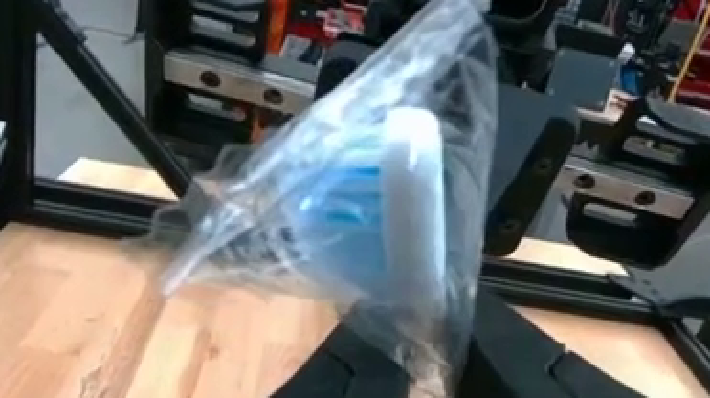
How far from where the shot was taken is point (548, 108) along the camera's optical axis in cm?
16.7

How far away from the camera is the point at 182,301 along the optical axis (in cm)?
57.4

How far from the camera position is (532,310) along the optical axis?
68.8 centimetres

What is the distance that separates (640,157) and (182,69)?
14.6cm

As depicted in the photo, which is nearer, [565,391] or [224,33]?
[565,391]

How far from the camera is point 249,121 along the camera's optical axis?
0.687 ft

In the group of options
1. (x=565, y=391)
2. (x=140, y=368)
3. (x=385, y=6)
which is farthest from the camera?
(x=140, y=368)

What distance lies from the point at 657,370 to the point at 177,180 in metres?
0.53

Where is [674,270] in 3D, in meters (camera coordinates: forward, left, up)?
(2.982, -1.552, -0.348)

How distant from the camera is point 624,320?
709 mm

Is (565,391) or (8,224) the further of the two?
(8,224)

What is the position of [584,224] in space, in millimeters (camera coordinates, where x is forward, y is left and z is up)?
(209, -78, -9)

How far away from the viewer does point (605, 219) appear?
0.677ft

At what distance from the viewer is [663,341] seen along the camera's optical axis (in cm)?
68.9

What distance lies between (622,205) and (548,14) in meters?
0.07

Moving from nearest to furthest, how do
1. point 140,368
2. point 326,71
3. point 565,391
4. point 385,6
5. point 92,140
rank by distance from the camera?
point 565,391, point 326,71, point 385,6, point 140,368, point 92,140

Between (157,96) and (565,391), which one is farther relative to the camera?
(157,96)

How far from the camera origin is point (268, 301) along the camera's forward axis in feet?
1.98

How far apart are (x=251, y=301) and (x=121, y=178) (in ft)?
0.89

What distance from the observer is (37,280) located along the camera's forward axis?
0.56 meters

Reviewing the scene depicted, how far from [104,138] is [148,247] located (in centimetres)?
234.1

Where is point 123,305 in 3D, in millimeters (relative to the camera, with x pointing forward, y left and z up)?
(550, 206, -94)

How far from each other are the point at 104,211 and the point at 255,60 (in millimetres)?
514
